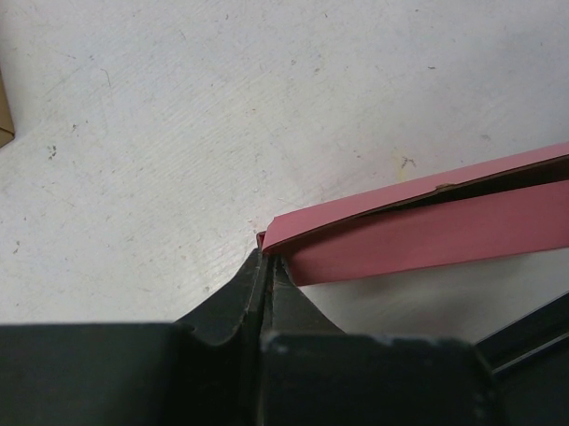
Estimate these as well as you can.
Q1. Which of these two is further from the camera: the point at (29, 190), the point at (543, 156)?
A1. point at (29, 190)

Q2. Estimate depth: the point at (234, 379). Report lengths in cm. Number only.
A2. 5.4

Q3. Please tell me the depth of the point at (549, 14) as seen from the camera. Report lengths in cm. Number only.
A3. 20.9

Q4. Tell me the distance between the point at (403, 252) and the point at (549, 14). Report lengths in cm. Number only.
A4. 18.5

